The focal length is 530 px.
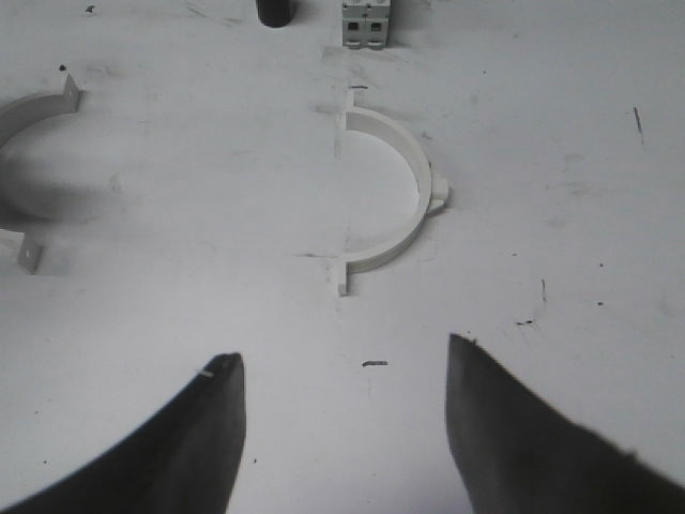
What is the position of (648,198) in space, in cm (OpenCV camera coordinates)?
(21.4, -3.2, 36.9)

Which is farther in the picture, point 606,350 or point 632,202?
point 632,202

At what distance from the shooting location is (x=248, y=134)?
0.393 meters

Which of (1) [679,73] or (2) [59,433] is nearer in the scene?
(2) [59,433]

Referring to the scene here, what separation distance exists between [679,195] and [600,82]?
0.106 meters

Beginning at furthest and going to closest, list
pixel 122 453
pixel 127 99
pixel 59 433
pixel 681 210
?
pixel 127 99 > pixel 681 210 > pixel 59 433 > pixel 122 453

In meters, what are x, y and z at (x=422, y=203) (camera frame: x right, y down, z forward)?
(0.055, -0.027, 0.350)

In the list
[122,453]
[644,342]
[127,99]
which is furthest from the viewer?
[127,99]

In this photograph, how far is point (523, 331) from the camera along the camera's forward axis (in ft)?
1.082

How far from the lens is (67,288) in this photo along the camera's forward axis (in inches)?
13.47

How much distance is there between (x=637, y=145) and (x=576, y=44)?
0.101m

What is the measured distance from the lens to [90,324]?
0.332 meters

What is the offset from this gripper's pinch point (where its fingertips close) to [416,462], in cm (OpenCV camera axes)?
(4.1, 9.0, 18.2)

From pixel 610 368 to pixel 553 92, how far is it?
0.211 m

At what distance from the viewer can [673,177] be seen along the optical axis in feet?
1.234

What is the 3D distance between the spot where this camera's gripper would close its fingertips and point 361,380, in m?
0.207

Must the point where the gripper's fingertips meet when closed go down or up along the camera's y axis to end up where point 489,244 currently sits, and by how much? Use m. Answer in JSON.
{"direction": "up", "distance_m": 0.032}

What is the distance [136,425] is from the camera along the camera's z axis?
0.308m

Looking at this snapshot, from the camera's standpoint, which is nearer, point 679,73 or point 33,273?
point 33,273

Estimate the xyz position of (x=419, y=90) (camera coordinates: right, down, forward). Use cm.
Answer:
(6.2, -12.0, 41.0)

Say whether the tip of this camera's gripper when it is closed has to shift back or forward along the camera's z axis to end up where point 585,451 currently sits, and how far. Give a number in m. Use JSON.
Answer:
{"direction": "back", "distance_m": 0.043}

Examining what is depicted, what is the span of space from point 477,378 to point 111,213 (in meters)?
0.328

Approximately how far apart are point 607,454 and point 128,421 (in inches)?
11.55

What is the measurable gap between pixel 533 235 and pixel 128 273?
10.64 inches

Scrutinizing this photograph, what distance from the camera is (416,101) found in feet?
1.332

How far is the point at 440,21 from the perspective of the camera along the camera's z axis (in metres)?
0.439

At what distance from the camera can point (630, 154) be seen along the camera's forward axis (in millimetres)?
384
